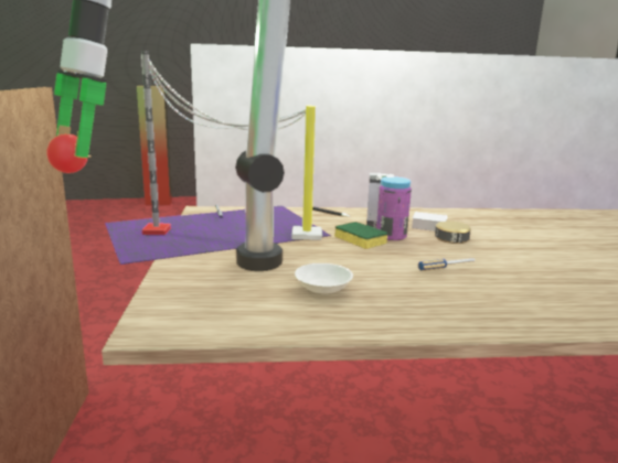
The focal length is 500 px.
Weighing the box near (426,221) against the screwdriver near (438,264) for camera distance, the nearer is the screwdriver.
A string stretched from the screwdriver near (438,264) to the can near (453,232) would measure 19.0 centimetres.
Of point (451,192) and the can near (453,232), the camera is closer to the can near (453,232).
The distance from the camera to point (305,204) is 118.6 centimetres.
